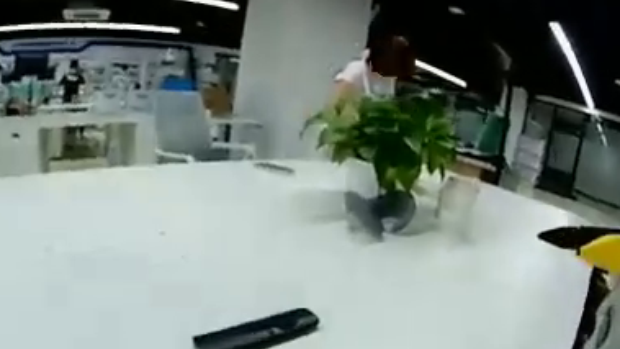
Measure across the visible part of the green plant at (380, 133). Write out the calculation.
Actual size ≈ 21.8 cm
Opposite edges: (379, 99), (384, 193)
Size in the image = √((384 - 379)² + (193 - 99)²) = 94 px
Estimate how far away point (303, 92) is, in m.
2.65
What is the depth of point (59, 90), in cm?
321.9
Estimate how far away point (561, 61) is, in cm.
329.6
